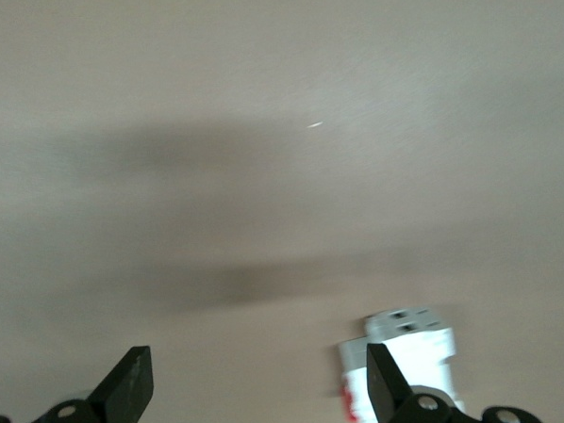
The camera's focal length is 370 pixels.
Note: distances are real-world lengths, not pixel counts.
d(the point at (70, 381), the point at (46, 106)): 197 mm
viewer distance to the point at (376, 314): 264 mm
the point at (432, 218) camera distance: 252 mm
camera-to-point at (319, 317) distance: 264 mm
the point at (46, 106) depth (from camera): 232 mm
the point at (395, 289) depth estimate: 261 mm
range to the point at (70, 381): 269 mm
